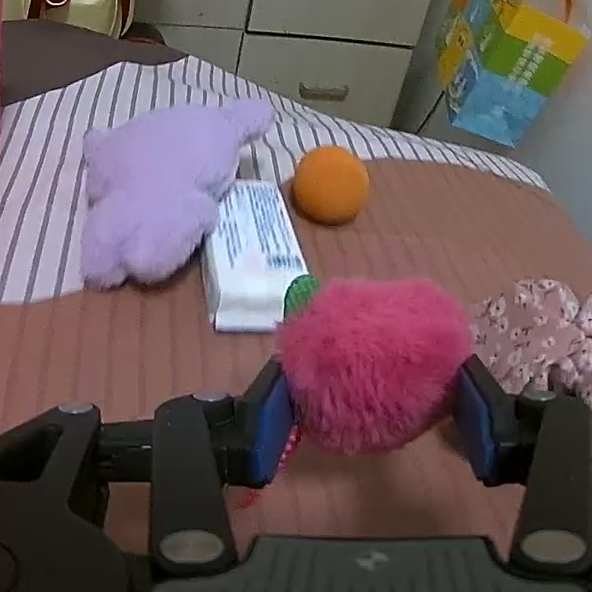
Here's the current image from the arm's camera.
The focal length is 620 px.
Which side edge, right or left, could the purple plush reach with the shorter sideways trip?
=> left
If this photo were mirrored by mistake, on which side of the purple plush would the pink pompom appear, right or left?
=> left
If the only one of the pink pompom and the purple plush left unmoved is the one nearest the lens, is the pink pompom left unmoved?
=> yes
